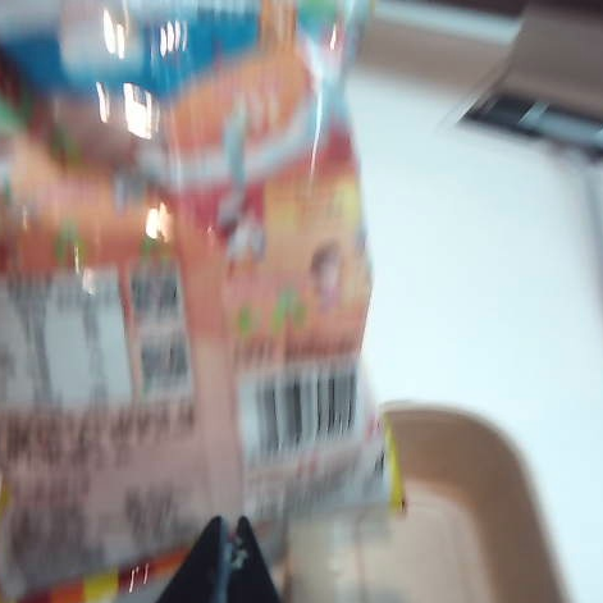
Figure out the distance from the fingertips to the box near 465,511. Give it in millimetres. Use a full sentence. Answer: The box near 465,511 lies roughly 225 mm from the fingertips.
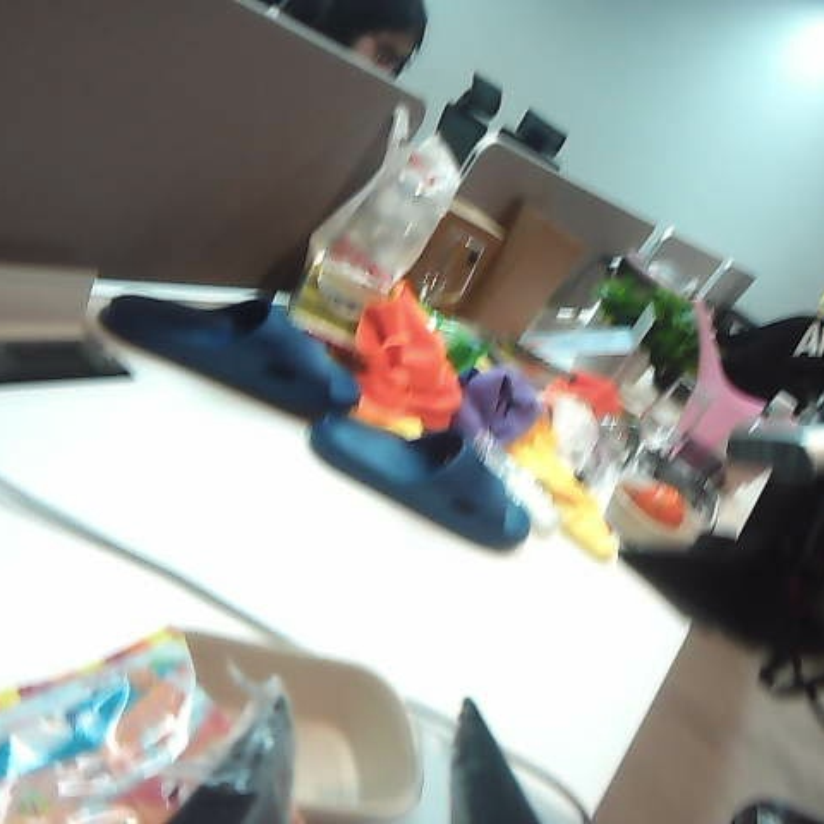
Figure out the distance from the fingertips to the bag near 40,737. Give it in millimetres. Use a full sentence. Answer: The bag near 40,737 lies roughly 224 mm from the fingertips.
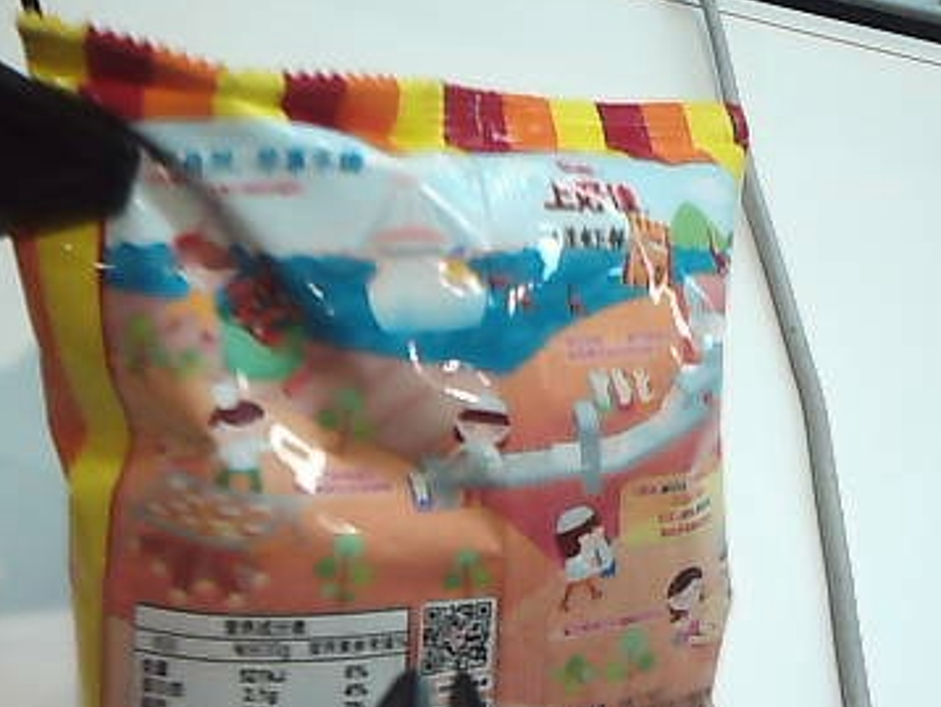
Figure out the distance from the fingertips to the bag near 406,453. Give it in millimetres. Use a full sentence. Answer: The bag near 406,453 lies roughly 87 mm from the fingertips.
